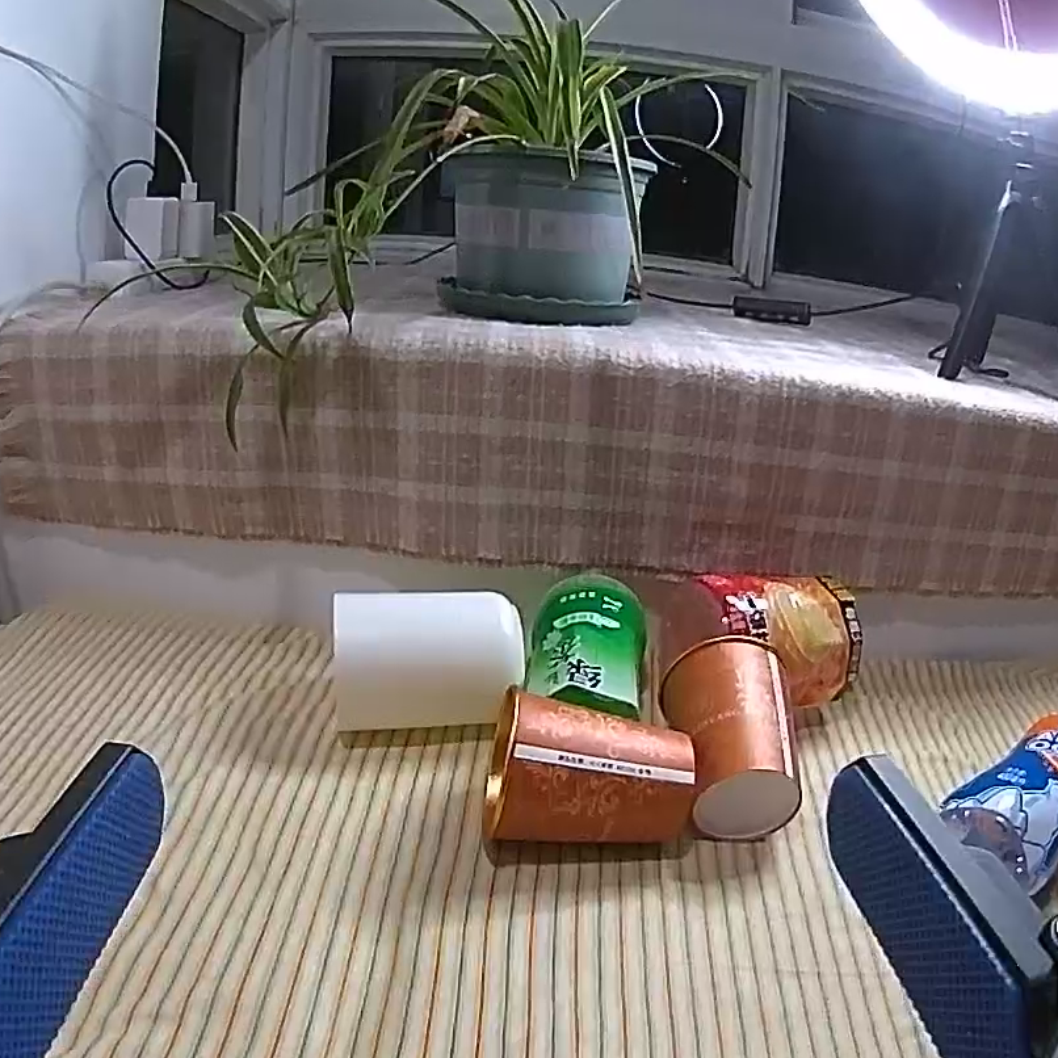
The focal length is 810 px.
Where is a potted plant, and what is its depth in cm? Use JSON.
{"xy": [545, 211], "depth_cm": 50.9}
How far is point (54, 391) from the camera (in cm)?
46.8
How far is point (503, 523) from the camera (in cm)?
48.3
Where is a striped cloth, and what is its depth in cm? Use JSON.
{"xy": [420, 1038], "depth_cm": 25.2}
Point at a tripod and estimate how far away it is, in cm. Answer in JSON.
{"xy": [990, 272], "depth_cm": 47.8}
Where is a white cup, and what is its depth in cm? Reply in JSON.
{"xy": [427, 664], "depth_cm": 40.1}
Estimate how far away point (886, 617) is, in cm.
49.8
